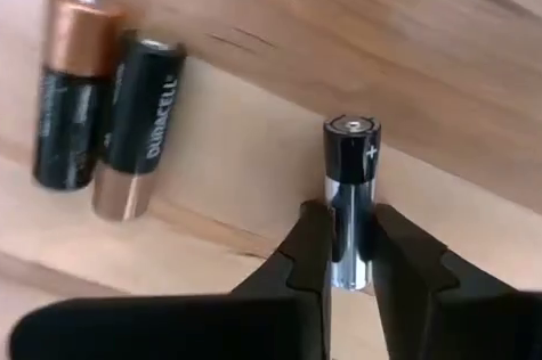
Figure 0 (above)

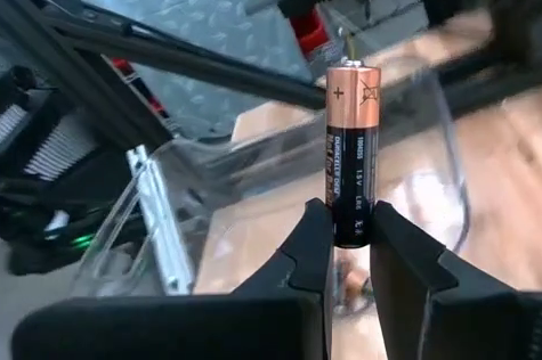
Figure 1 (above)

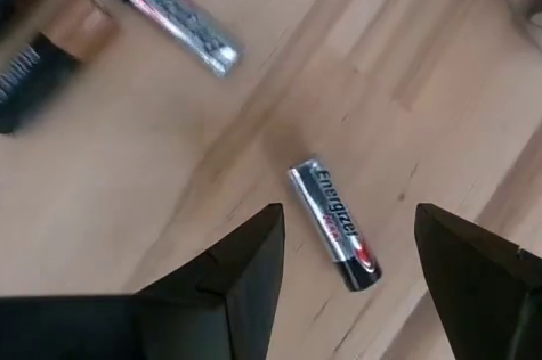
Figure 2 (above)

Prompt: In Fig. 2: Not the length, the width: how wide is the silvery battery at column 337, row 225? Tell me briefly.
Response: 1.2 cm or so.

